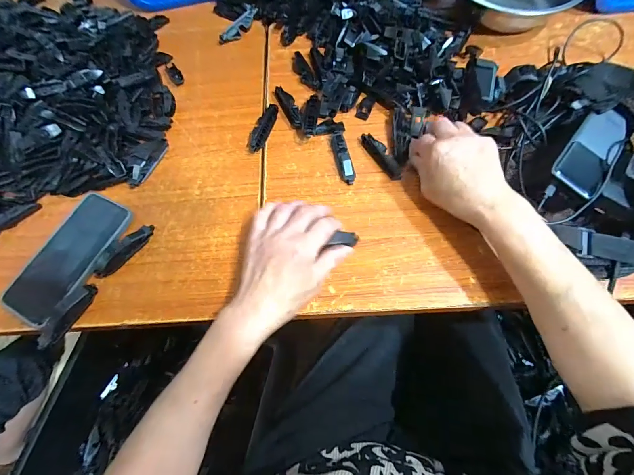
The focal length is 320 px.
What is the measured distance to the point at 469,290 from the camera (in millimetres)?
356

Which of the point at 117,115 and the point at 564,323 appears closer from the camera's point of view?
the point at 564,323

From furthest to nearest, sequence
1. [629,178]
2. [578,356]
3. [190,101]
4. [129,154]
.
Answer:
[190,101] > [129,154] > [629,178] > [578,356]

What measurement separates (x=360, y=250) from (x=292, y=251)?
3.80 inches

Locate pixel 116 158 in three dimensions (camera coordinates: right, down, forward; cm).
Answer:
(-27.3, -10.8, 43.8)

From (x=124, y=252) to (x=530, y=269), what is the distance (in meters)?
0.437

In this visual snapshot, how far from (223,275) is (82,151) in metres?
0.275

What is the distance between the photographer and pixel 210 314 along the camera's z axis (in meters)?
0.360

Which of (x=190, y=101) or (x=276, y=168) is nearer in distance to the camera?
(x=276, y=168)

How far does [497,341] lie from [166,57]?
0.678 meters

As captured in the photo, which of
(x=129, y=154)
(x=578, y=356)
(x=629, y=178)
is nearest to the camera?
(x=578, y=356)

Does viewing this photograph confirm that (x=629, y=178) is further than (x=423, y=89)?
No

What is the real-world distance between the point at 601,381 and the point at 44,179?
0.647 m

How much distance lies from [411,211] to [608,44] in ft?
1.385

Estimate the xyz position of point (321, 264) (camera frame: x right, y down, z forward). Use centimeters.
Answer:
(0.5, 2.9, 34.0)

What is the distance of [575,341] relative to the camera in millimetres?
272

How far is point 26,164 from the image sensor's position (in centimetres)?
43.3

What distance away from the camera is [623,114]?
0.376 metres

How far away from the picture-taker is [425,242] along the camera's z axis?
0.379 meters

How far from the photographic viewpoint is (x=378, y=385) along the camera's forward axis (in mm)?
408

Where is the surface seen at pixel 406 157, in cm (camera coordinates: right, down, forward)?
(11.7, -10.6, 42.3)

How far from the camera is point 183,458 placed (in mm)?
285

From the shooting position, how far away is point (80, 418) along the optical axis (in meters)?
0.670
